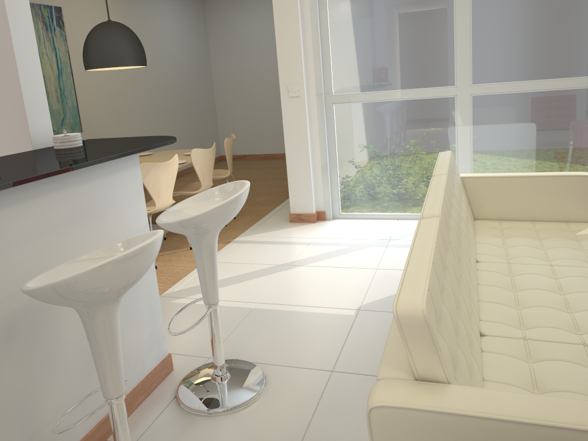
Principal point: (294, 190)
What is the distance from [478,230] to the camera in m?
3.16

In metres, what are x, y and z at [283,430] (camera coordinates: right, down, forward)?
(-0.04, 1.03, 2.18)

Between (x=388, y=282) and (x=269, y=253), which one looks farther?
(x=269, y=253)

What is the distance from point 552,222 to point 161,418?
2.56 m

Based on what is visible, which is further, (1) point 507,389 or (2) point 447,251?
(2) point 447,251

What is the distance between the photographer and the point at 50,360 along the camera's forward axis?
1927 millimetres

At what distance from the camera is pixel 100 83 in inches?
267

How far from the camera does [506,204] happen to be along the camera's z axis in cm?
330

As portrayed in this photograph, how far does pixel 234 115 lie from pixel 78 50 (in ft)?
12.4

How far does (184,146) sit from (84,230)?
680cm

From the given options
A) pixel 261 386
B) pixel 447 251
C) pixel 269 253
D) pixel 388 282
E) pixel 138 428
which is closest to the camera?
pixel 447 251

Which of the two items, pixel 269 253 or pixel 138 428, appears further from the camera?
pixel 269 253

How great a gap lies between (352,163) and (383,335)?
8.20ft

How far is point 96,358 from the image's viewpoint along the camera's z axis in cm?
168

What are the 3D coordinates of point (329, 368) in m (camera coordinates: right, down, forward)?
(0.18, 0.91, 2.60)

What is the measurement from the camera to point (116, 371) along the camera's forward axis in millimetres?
1705

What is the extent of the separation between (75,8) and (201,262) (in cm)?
532

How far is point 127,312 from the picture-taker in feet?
7.76

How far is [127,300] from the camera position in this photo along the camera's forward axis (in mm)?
2367

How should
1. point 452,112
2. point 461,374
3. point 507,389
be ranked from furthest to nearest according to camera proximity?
point 452,112
point 507,389
point 461,374

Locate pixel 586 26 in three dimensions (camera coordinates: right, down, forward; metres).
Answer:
(2.44, -1.37, 4.24)

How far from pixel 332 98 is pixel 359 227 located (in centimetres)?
130

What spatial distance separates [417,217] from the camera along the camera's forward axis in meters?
5.04
